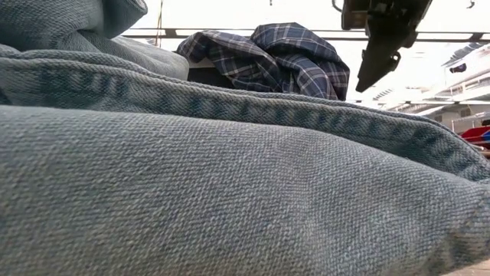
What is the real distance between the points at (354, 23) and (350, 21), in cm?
0.7
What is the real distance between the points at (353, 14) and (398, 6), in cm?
9.7
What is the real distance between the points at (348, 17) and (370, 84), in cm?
11.0
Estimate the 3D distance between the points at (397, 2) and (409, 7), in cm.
1.4
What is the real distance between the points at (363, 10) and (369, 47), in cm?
7.0
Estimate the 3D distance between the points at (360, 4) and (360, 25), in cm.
4.5
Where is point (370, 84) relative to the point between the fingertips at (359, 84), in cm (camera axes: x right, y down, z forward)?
2.5, -0.4, 1.8
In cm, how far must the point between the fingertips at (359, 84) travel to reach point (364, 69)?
3.4
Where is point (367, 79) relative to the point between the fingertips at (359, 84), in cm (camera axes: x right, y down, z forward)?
2.2, -1.3, 2.2
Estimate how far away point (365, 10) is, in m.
0.37
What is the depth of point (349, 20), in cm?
39.7
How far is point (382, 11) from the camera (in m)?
0.35
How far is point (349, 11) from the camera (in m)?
0.38
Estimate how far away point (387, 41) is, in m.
0.34
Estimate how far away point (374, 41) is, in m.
0.34
